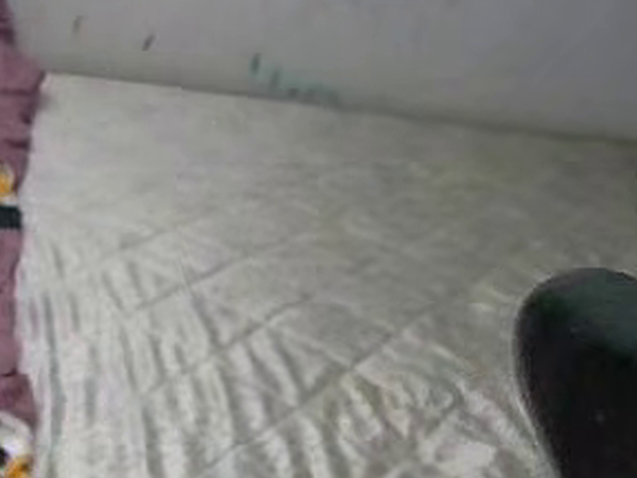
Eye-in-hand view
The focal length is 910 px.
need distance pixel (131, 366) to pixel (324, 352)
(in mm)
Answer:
190 millimeters.
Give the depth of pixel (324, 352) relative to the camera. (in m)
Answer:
0.862 meters.
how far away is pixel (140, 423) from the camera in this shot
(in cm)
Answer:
70.6 centimeters.
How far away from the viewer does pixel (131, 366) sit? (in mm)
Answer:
770 millimeters.
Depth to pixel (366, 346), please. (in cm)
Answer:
89.3 centimeters.
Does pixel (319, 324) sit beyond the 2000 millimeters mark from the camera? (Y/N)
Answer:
N.
